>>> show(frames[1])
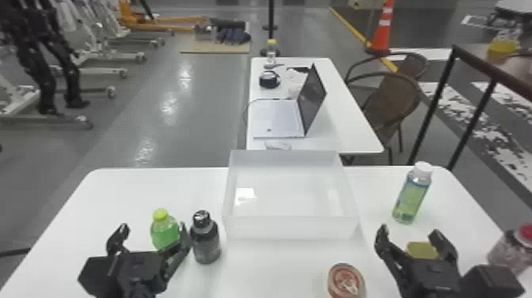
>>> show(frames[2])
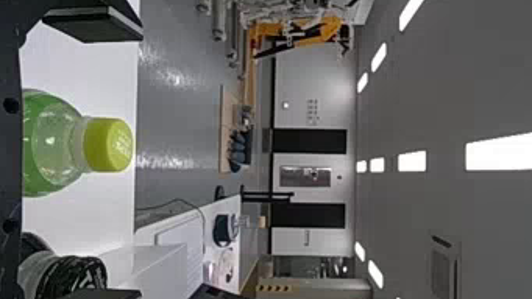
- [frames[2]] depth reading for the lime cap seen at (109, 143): 17.3 cm
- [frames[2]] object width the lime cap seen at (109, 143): 2.5 cm
